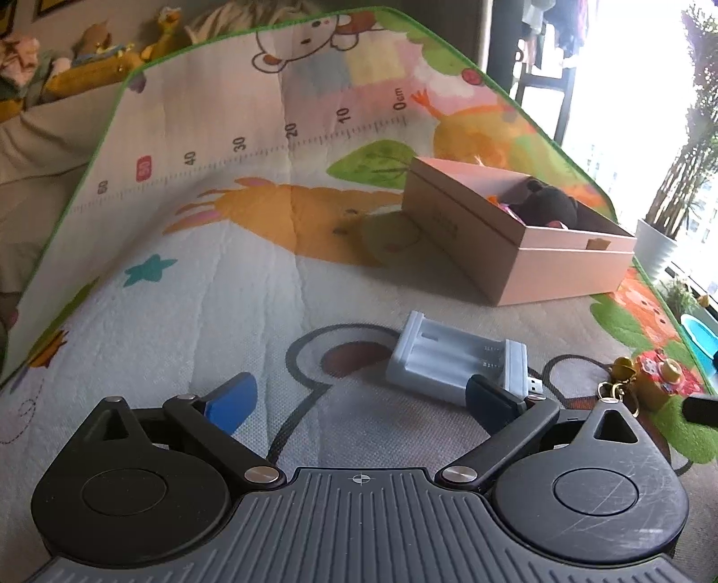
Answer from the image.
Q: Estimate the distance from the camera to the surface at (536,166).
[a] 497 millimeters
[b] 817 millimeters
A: [a]
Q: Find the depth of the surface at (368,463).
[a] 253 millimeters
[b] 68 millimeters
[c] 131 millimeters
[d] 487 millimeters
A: [c]
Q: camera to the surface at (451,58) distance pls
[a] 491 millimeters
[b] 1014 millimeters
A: [a]
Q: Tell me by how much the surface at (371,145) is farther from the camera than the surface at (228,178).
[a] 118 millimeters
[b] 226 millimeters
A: [a]
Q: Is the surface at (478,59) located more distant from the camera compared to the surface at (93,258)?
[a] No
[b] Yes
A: [b]
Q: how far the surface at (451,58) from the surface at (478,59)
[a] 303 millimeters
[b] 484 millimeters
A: [a]
